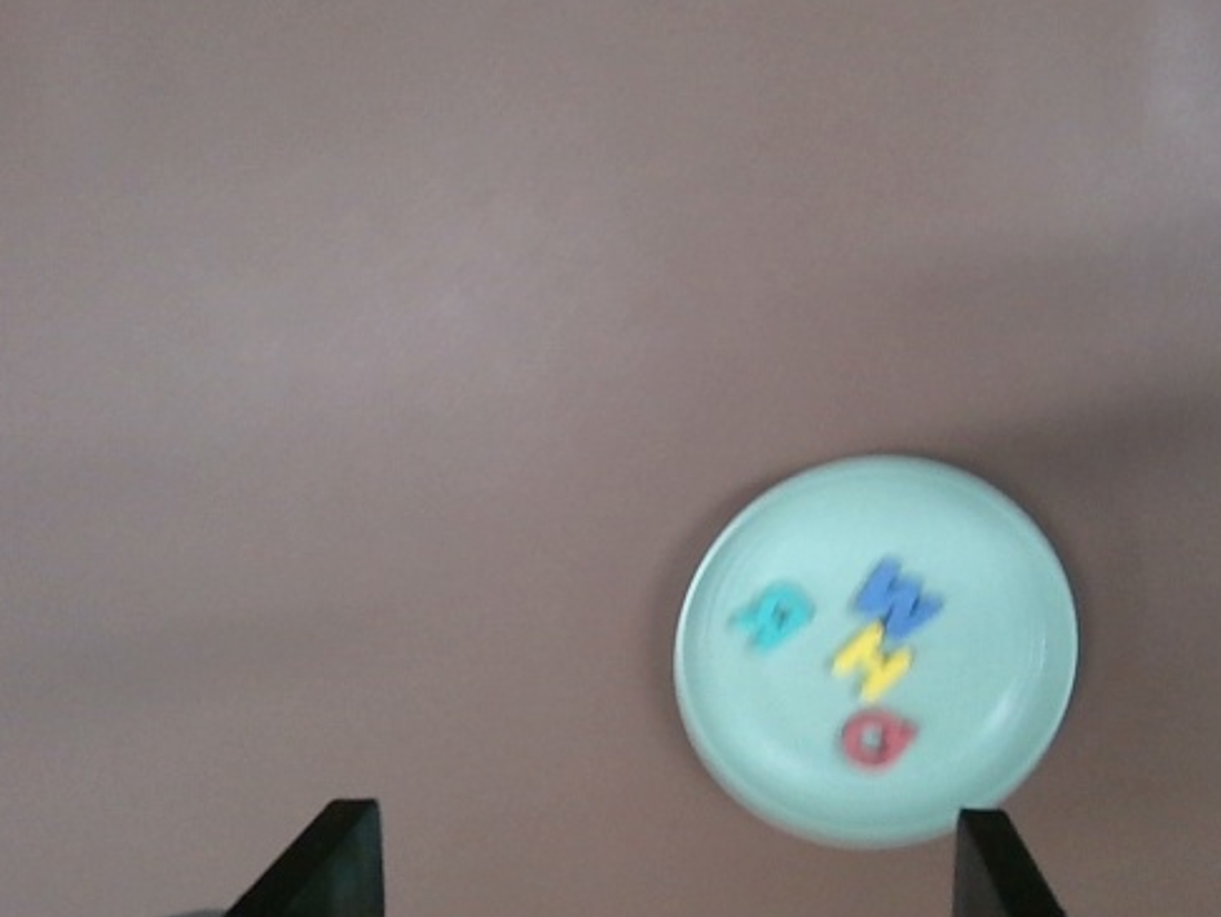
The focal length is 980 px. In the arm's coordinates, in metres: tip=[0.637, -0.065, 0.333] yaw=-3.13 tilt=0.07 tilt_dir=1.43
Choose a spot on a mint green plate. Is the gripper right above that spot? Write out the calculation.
Mint green plate: pixel (880, 626)
Where the gripper would land: (721, 505)
Error right in the picture ≈ 0.080 m
Error up in the picture ≈ -0.065 m
Picture right, in the arm's axes = (cos(yaw), sin(yaw)) = (cos(-3.13), sin(-3.13)) = (-1.000, -0.012)
Picture up, in the arm's axes = (-sin(yaw), cos(yaw)) = (0.012, -1.000)
Move = error right × picture right + error up × picture up = 0.080 × (-1.000, -0.012) + (-0.065) × (0.012, -1.000) = (-0.081, 0.064) m
Target = tip + move = (0.637, -0.065) + (-0.081, 0.064) = (0.556, -0.001) m
Length of the move = √((-0.081)² + 0.064²) = 0.103 m
Lined up (within 0.02 m)? 0.103 ≥ 0.02, so no
